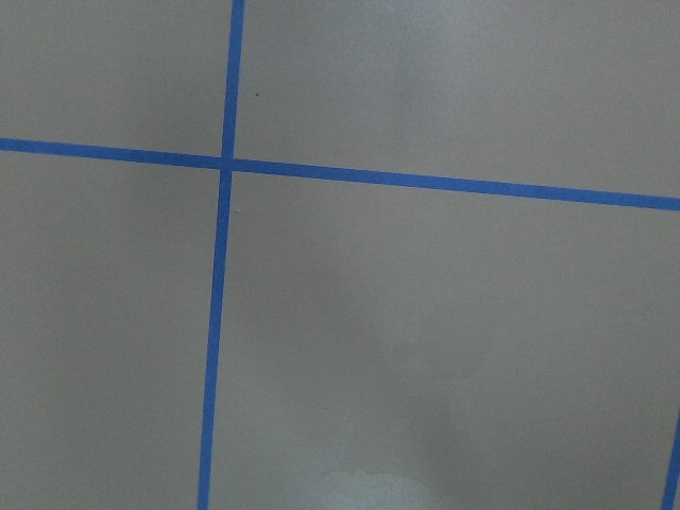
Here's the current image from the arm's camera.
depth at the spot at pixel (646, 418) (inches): 16
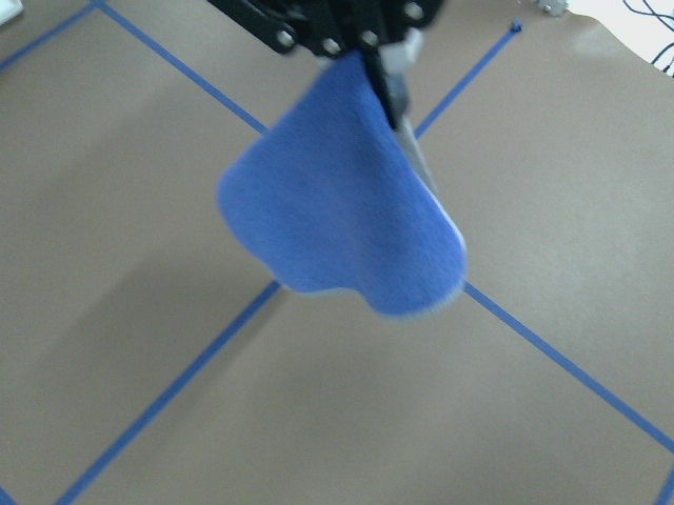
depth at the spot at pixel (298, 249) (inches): 11
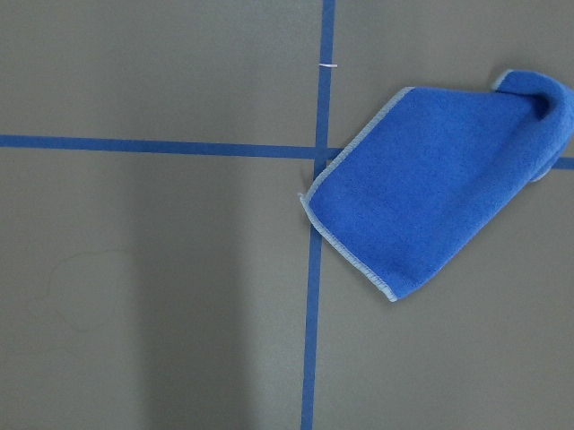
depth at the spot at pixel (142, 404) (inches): 14
